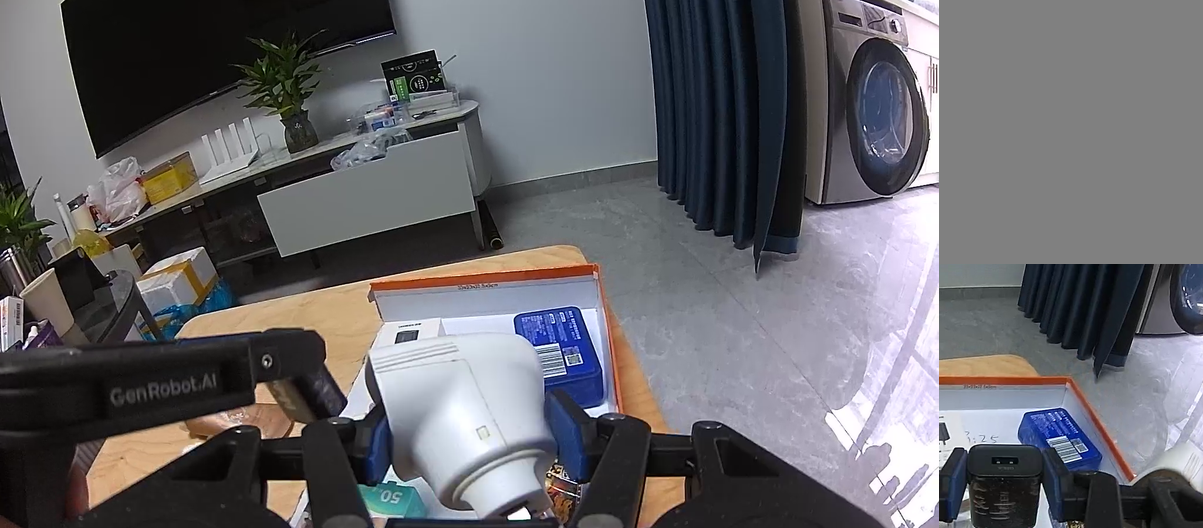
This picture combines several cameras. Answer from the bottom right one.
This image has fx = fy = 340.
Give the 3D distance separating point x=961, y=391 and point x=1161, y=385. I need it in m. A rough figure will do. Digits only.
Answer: 1.2
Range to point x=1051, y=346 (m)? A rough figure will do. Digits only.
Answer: 1.5
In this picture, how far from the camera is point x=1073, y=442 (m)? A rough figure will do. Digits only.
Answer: 0.4
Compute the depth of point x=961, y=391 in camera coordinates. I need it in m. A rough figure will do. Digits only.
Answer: 0.4
